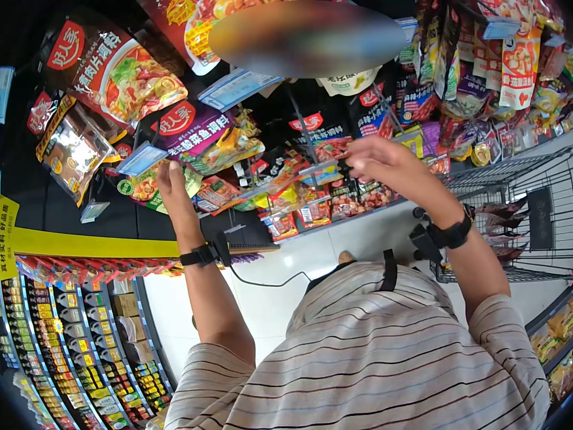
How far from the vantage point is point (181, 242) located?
0.373 meters

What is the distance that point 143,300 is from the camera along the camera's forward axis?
77.61 inches

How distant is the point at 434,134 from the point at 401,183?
0.626m

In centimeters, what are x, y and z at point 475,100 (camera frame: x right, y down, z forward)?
(63.2, -38.3, 45.1)

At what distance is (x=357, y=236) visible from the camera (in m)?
1.264

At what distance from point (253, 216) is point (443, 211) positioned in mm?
1081

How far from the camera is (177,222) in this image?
372mm

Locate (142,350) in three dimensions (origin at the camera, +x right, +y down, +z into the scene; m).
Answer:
(-1.524, 1.430, 1.613)

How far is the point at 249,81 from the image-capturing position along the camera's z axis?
19.2 cm

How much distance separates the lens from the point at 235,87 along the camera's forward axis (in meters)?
0.193

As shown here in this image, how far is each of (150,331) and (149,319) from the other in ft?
0.480

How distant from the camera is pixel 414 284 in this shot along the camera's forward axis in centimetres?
34.2

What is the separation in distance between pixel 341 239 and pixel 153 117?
3.936 feet

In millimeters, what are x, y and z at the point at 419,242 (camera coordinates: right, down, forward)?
(202, 43, 289)

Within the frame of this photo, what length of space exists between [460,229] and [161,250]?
0.785m

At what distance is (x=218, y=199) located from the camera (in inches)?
28.12

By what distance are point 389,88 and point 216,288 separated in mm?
645

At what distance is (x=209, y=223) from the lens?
80.8cm
